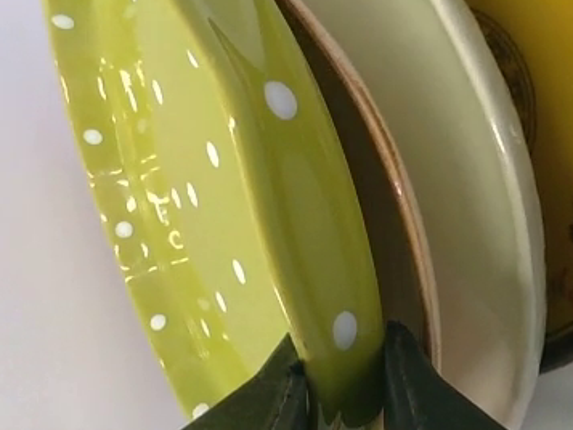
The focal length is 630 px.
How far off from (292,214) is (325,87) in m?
0.04

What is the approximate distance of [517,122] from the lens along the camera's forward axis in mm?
126

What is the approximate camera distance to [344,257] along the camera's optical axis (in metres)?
0.12

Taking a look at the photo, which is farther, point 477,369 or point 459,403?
point 477,369

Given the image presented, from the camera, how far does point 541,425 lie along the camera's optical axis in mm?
185

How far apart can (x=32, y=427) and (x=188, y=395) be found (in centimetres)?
8.8

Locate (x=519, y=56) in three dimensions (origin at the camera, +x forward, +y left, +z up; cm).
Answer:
(14.7, -5.6, 3.8)

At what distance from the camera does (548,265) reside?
151 mm

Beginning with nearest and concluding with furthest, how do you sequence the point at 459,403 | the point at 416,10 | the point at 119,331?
the point at 459,403, the point at 416,10, the point at 119,331

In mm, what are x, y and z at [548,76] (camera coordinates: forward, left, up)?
(141, -60, 32)

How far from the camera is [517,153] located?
125 millimetres

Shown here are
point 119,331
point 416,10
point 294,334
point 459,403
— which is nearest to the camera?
point 459,403

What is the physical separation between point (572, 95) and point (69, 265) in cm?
22.6

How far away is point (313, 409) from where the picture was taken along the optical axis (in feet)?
0.38

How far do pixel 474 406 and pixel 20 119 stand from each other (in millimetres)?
254

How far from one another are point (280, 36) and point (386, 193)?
0.04 metres

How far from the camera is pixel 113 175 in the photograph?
0.792ft

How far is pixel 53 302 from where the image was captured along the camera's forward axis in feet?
0.94

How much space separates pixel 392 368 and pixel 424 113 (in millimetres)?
59

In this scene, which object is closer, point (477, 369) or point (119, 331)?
point (477, 369)

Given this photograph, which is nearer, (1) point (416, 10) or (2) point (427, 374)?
(2) point (427, 374)

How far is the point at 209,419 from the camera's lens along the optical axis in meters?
0.09

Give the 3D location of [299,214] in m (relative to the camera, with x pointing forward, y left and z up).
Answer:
(0.114, -0.003, 0.000)
